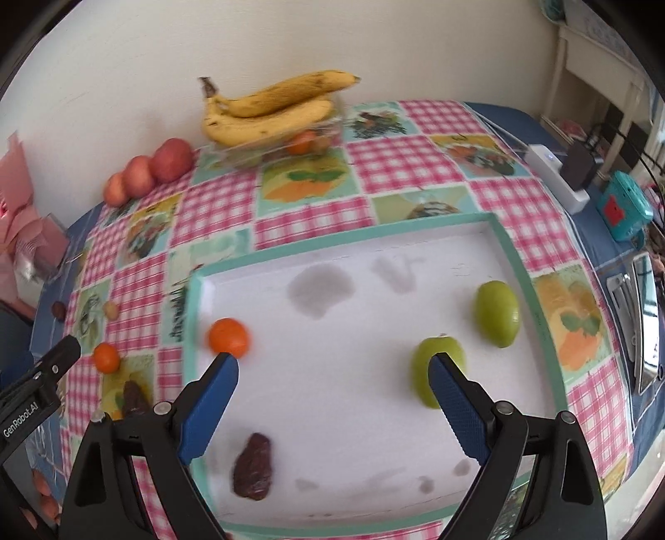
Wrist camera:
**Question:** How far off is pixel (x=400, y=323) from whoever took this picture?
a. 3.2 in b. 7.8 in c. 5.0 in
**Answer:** b

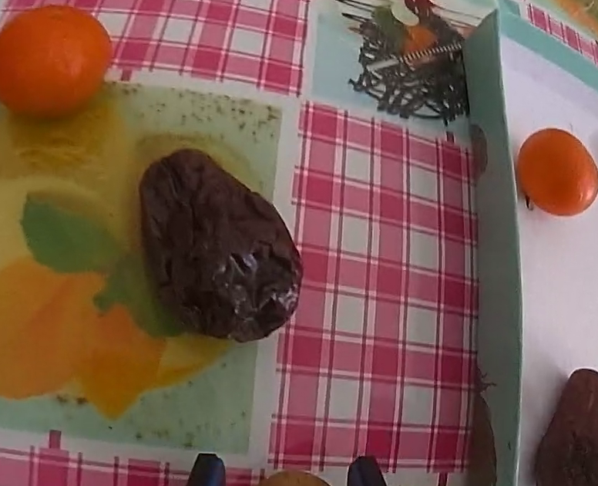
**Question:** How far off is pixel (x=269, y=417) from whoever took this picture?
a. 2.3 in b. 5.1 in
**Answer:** b

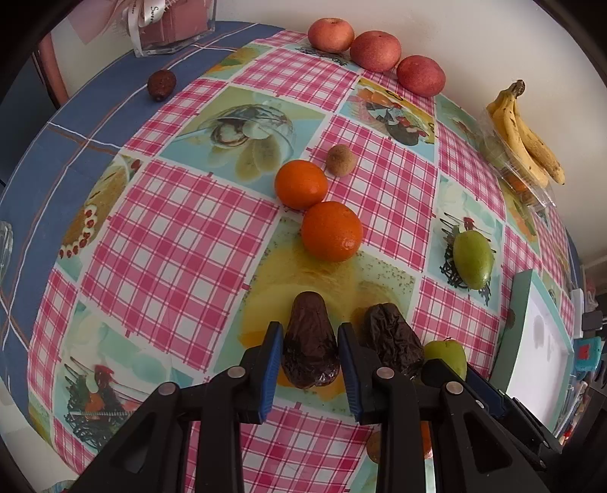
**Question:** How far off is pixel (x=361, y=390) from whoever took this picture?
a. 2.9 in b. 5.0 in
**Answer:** a

